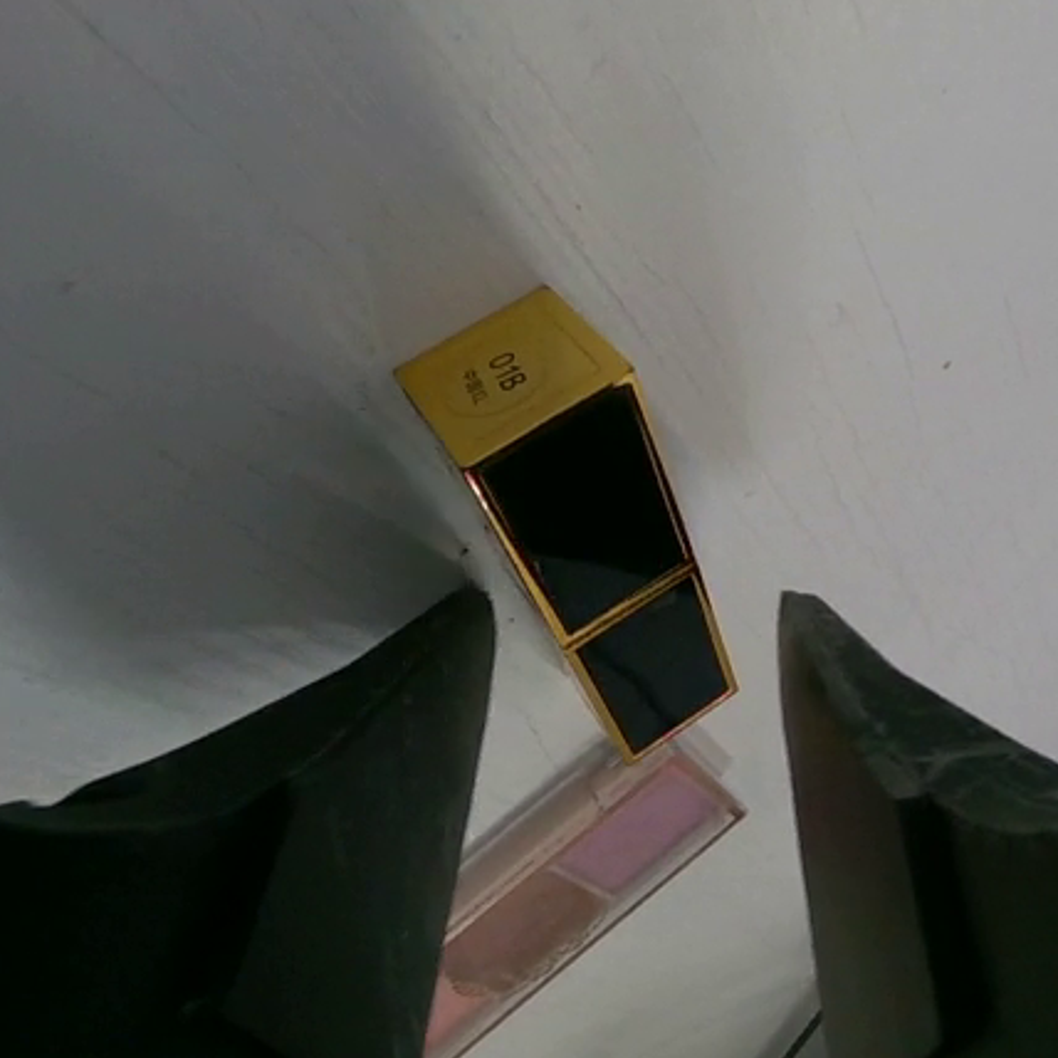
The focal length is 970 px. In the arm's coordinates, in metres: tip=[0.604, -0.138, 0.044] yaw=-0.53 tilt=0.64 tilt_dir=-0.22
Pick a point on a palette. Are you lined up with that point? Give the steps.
Palette: at (619, 826)
Going straight down, the gripper lands at: (628, 598)
Gap right in the picture: about 0.000 m
Gap up in the picture: about -0.078 m
Picture right, in the arm's axes = (cos(yaw), sin(yaw)) = (cos(-0.53), sin(-0.53)) = (0.863, -0.506)
Picture up, in the arm's axes = (-sin(yaw), cos(yaw)) = (0.506, 0.863)
Move = gap right * picture right + gap up * picture up = 0.000 * (0.863, -0.506) + (-0.078) * (0.506, 0.863) = (-0.039, -0.067) m
New position = tip + move = (0.604, -0.138) + (-0.039, -0.067) = (0.565, -0.205) m
Length of the move = sqrt((-0.039)^2 + (-0.067)^2) = 0.078 m
Lined up (within 0.02 m)? 0.078 >= 0.02, so no
